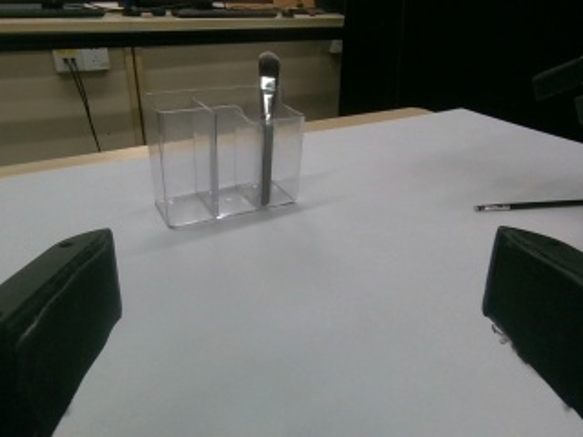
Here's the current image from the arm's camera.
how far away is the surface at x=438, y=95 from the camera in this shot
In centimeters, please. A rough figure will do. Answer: The surface at x=438, y=95 sits about 141 centimeters away.
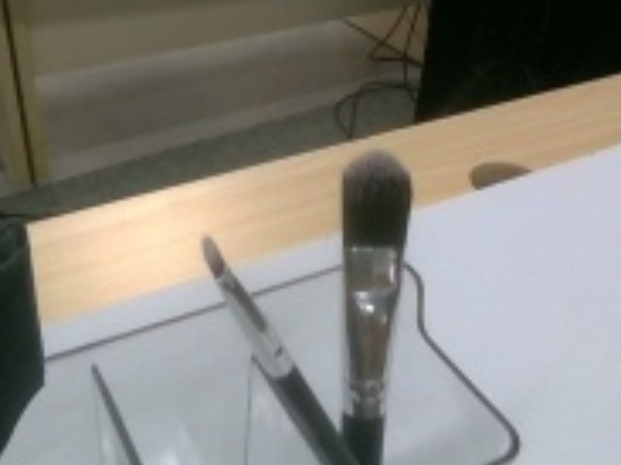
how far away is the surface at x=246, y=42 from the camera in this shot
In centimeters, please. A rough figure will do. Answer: The surface at x=246, y=42 sits about 179 centimeters away.
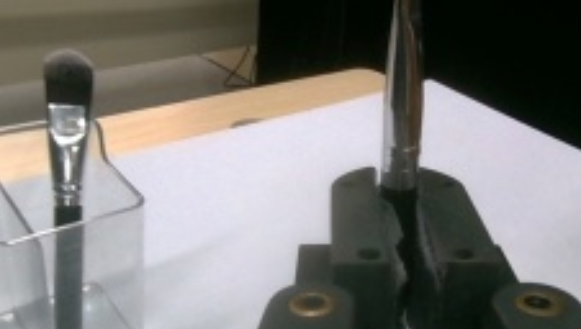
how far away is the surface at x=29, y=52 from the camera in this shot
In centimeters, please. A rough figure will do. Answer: The surface at x=29, y=52 sits about 148 centimeters away.
